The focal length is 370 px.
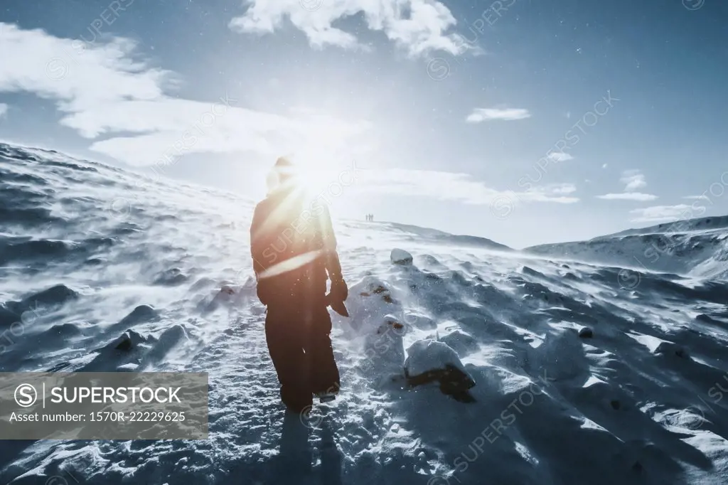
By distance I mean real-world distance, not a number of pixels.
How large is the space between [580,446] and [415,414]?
4.89 ft

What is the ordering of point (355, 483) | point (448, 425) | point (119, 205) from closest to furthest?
1. point (355, 483)
2. point (448, 425)
3. point (119, 205)

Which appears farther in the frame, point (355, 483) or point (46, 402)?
point (46, 402)

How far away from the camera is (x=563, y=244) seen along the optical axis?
19875mm

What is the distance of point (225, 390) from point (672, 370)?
5447mm

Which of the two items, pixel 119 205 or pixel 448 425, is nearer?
pixel 448 425

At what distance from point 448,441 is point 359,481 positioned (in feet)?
2.94

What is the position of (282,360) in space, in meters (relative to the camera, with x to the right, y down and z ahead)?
(-0.78, 1.13, 3.55)

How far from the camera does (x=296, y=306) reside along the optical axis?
3666mm

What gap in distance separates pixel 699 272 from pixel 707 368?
1334 cm

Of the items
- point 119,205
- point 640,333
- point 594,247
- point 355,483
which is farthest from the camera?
point 594,247

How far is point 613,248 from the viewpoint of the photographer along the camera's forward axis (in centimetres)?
1816

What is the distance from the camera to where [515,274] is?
307 inches

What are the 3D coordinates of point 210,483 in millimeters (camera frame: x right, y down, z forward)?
(-1127, 1775, 2715)

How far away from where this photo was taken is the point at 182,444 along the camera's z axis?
3.11 m

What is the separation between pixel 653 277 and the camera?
8.69m

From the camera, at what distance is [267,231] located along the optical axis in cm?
372

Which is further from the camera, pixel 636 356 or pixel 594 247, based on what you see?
pixel 594 247

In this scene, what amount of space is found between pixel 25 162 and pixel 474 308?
17.2 metres

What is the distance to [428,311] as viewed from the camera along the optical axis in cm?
588

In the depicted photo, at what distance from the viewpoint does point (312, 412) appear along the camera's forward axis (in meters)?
3.59

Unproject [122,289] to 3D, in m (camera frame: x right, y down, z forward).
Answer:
(-4.28, 0.83, 6.55)

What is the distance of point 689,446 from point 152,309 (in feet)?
22.0
